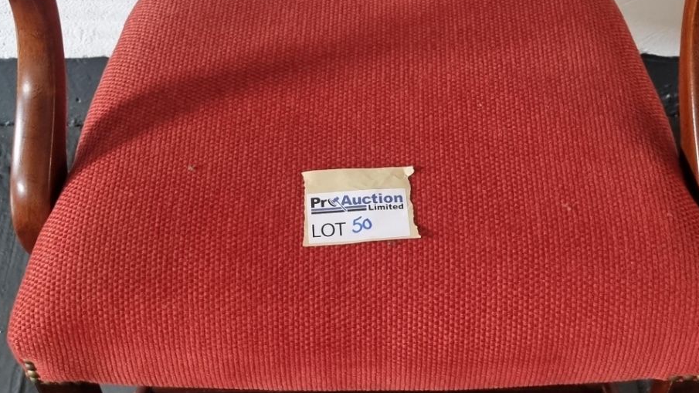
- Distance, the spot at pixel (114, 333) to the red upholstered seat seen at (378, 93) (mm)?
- approximately 288 mm
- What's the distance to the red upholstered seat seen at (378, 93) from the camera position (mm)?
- approximately 1071 mm
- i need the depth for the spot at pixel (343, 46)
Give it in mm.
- approximately 1120 mm
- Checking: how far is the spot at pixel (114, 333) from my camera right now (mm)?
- approximately 959 mm
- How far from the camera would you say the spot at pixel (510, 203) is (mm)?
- approximately 984 mm
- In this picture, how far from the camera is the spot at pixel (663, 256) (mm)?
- approximately 958 mm
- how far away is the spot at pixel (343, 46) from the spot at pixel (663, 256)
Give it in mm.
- approximately 330 mm
